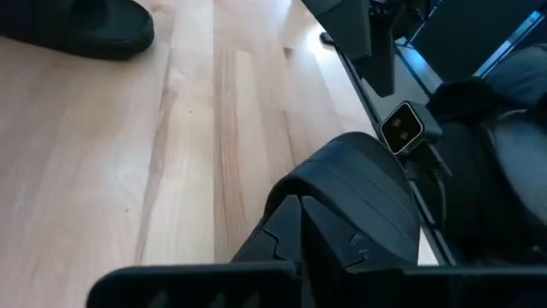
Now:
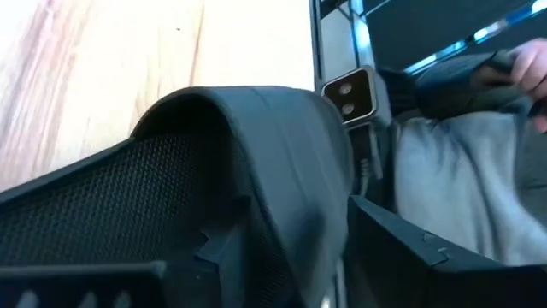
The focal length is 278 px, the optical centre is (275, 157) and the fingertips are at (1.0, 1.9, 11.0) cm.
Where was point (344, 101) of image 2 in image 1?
[399, 130]
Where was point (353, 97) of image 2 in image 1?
[404, 126]
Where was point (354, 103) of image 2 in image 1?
[406, 130]
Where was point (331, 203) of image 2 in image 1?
[397, 207]
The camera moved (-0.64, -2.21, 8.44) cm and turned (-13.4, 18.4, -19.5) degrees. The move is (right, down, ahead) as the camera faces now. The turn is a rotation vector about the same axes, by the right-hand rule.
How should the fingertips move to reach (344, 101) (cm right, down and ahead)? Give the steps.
Same point in image 1: (399, 130)
Lens distortion: small
With the camera's turn undone = (399, 130) rotated by (13.4, -18.4, 19.5) degrees = (318, 95)
Disparity in x = 318 - 344 = -26 px
Pixels from centre = 318 - 275 = 43 px
Depth = (focal length * move right - pixels from centre * move ahead) / disparity = (278 * (-0.64) - 43 * 8.44) / (-26) = (-177.92 - 362.92) / (-26) = -540.84 / (-26) = 20.8 cm
Right of the camera = (x - centre x) * depth / focal length = (344 - 275) * 20.8 / 278 = 5.2 cm
Down from the camera = (y - centre y) * depth / focal length = (101 - 157) * 20.8 / 278 = -4.2 cm
From the fingertips = (right, down, depth) - fingertips = (5.2, -4.2, 20.8) - (1.0, 1.9, 11.0) = (4.2, -6.1, 9.8) cm
Between the fingers? no
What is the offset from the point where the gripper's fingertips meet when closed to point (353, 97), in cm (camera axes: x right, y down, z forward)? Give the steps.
Same point in image 1: (404, 126)
Lens distortion: small
With the camera's turn undone = (404, 126) rotated by (13.4, -18.4, 19.5) degrees = (324, 93)
Disparity in x = 324 - 353 = -29 px
Pixels from centre = 324 - 275 = 49 px
Depth = (focal length * move right - pixels from centre * move ahead) / disparity = (278 * (-0.64) - 49 * 8.44) / (-29) = (-177.92 - 413.56) / (-29) = -591.48 / (-29) = 20.4 cm
Right of the camera = (x - centre x) * depth / focal length = (353 - 275) * 20.4 / 278 = 5.7 cm
Down from the camera = (y - centre y) * depth / focal length = (97 - 157) * 20.4 / 278 = -4.4 cm
From the fingertips = (right, down, depth) - fingertips = (5.7, -4.4, 20.4) - (1.0, 1.9, 11.0) = (4.7, -6.3, 9.4) cm
Between the fingers? no
